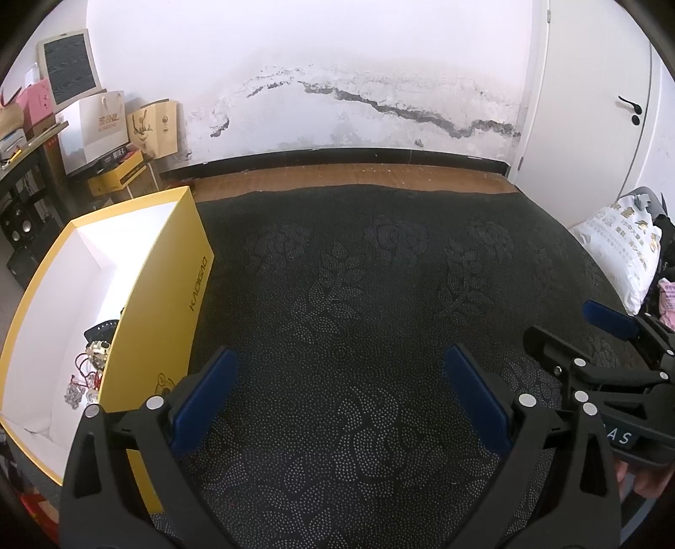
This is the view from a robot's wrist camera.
Operator: Relative to the camera, is pixel (526, 190) farther off than pixel (299, 201)? True or false?
Robot: true
Operator: Assess if pixel (424, 283) is at a larger distance from the camera than pixel (300, 110). True or false?
Robot: false
Operator: Work out which of pixel (381, 352) and pixel (378, 304) is closer to the camera. Answer in a sentence.
Robot: Pixel (381, 352) is closer to the camera.
Operator: Tell me the distance from the camera to pixel (326, 167). Tell me briefly.
Robot: 58.3 inches from the camera.
Operator: Distance of pixel (326, 167) relative to pixel (378, 304)? Answer in a sentence.
Robot: I get 54.7 inches.
Operator: distance from pixel (300, 110) to pixel (381, 352)? Answer in a sentence.
Robot: I'd say 56.9 inches.
